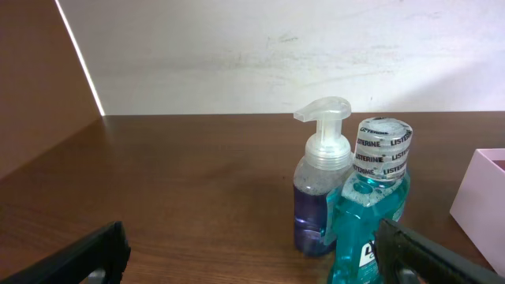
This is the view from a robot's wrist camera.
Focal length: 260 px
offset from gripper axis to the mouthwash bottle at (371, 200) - right by 7.6 cm / down by 3.2 cm
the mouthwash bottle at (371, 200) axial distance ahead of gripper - 5.9 cm
